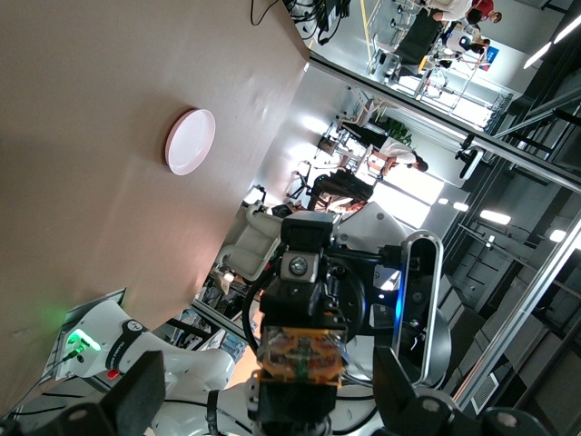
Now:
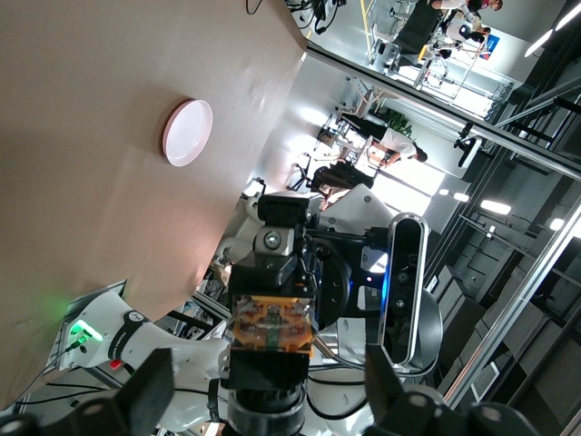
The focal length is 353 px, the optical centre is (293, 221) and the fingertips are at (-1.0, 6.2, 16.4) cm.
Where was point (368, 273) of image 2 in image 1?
[380, 291]
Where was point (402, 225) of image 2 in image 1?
[417, 245]
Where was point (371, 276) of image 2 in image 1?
[383, 294]
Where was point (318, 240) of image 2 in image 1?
[333, 259]
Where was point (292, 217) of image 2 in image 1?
[316, 241]
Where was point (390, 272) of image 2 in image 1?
[405, 292]
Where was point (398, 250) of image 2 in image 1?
[412, 269]
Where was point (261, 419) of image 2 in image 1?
out of view
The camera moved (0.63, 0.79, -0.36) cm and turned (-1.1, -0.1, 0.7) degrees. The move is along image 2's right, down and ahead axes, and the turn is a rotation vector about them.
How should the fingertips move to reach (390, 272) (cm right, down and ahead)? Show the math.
Same point in image 1: (405, 292)
Lens distortion: small, but the point shifts too little to triangulate reliably
Depth by eye ≈ 23.7 cm
Right of the camera = (x - centre x) × depth / focal length = (390 - 293) × 23.7 / 353 = 6.5 cm
Down from the camera = (y - centre y) × depth / focal length = (272 - 221) × 23.7 / 353 = 3.4 cm
Offset = (right, down, depth) - fingertips = (6.5, 3.4, 23.7) - (-1.0, 6.2, 16.4) = (7.5, -2.8, 7.3) cm
Between the fingers? no
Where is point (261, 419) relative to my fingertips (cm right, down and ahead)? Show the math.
Same point in image 1: out of view, so can't triangulate
Depth by eye ≈ 17.1 cm
Right of the camera = (x - centre x) × depth / focal length = (261 - 293) × 17.1 / 353 = -1.6 cm
Down from the camera = (y - centre y) × depth / focal length = (419 - 221) × 17.1 / 353 = 9.6 cm
Offset = (right, down, depth) - fingertips = (-1.6, 9.6, 17.1) - (-1.0, 6.2, 16.4) = (-0.6, 3.4, 0.7) cm
Between the fingers? no
